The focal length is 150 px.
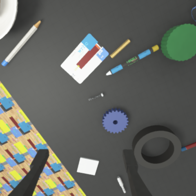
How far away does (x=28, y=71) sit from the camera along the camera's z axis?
304mm

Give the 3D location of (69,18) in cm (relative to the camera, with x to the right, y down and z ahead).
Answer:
(-5.2, -14.5, 26.9)

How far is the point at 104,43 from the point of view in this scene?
28.4 cm

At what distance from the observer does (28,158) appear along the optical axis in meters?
1.32

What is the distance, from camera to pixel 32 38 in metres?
0.28

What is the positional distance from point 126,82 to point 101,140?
0.509 ft

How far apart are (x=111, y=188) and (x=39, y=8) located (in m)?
0.47

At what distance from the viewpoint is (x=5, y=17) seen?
26.5 cm

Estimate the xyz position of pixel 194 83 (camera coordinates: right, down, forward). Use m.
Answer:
(0.202, -0.031, 0.309)

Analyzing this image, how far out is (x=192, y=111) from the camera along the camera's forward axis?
33.2 centimetres

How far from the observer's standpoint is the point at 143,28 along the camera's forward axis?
0.27 meters

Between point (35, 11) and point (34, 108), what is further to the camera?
point (34, 108)

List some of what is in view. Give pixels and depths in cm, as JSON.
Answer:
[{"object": "gear", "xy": [116, 124], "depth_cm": 32.9}, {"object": "pen", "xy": [133, 60], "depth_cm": 28.5}, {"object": "card", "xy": [84, 59], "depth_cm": 29.3}, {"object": "bolt", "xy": [96, 96], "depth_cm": 31.6}, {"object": "cap", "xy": [181, 42], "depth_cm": 25.7}, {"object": "pencil", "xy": [21, 44], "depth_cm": 27.8}]

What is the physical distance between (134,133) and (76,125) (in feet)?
0.45

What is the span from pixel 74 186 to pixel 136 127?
137.5cm

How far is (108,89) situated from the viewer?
0.32m

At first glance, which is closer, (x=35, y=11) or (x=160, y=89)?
(x=35, y=11)
